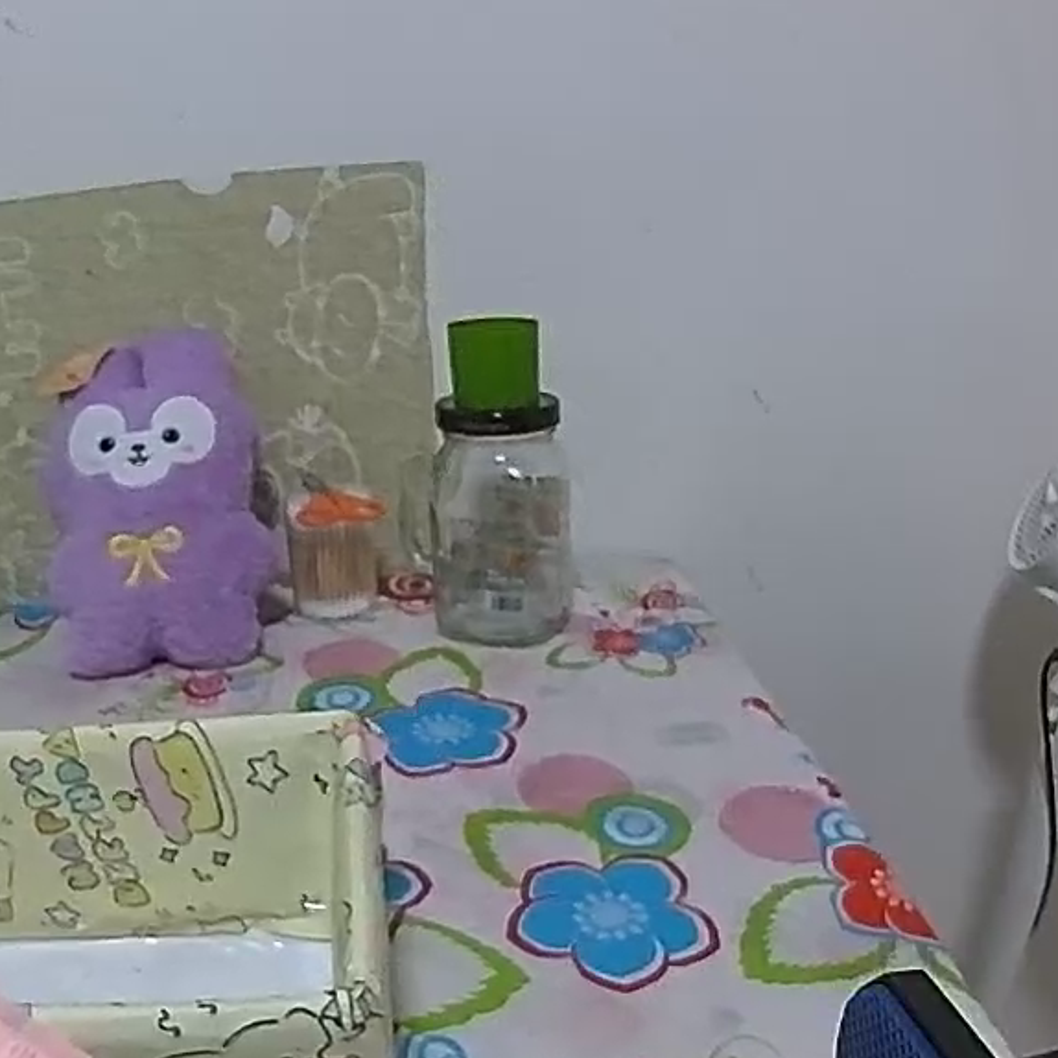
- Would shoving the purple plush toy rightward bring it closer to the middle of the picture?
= yes
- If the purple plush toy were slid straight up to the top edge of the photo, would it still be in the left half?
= yes
